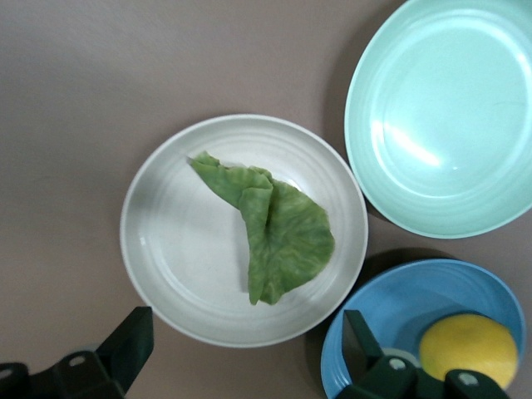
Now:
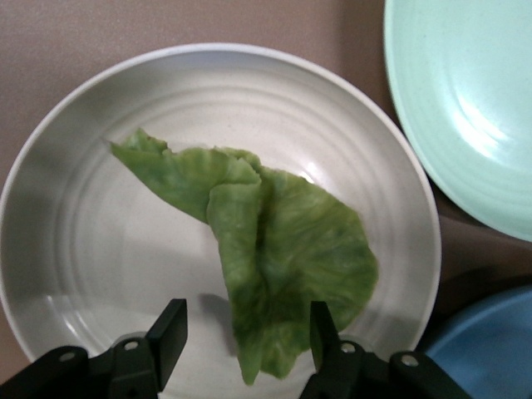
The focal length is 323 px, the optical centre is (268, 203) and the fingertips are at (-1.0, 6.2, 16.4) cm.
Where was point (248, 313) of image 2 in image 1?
[259, 260]
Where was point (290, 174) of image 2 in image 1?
[288, 184]
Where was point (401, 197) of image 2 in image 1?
[349, 203]
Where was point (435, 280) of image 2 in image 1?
[363, 253]
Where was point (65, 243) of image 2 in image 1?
[153, 213]
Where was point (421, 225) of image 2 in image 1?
[358, 220]
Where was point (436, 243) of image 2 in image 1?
[365, 231]
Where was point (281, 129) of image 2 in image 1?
[285, 158]
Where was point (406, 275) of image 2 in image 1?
[349, 248]
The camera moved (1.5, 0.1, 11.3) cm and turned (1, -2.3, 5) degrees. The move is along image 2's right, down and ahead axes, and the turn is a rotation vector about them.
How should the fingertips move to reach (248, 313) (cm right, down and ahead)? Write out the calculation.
Same point in image 1: (259, 260)
Lens distortion: small
Corrected for the turn = (259, 260) rotated by (-1, 2.3, -5) degrees = (277, 266)
Parallax in y = 266 - 313 = -47 px
Pixels from centre = 266 - 203 = 63 px
Depth = (focal length × move down - pixels from centre × move ahead) / parallax = (323 × 0.1 - 63 × 11.3) / (-47) = (32.3 - 711.9) / (-47) = -679.6 / (-47) = 14.5 cm
Right of the camera = (x - centre x) × depth / focal length = (248 - 268) × 14.5 / 323 = -0.9 cm
Down from the camera = (y - centre y) × depth / focal length = (313 - 203) × 14.5 / 323 = 4.9 cm
From the fingertips = (right, down, depth) - fingertips = (-0.9, 4.9, 14.5) - (-1.0, 6.2, 16.4) = (0.1, -1.3, -1.9) cm
Would the fingertips close on that exact spot? maybe
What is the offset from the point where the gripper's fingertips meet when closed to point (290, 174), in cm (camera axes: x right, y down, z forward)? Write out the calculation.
Same point in image 1: (288, 184)
Lens distortion: small, but the shift is too small to rely on once the turn is undone
Depth ≈ 14.8 cm
Right of the camera = (x - centre x) × depth / focal length = (290 - 268) × 14.8 / 323 = 1.0 cm
Down from the camera = (y - centre y) × depth / focal length = (174 - 203) × 14.8 / 323 = -1.3 cm
From the fingertips = (right, down, depth) - fingertips = (1.0, -1.3, 14.8) - (-1.0, 6.2, 16.4) = (2.0, -7.5, -1.6) cm
Would the fingertips close on that exact spot? no
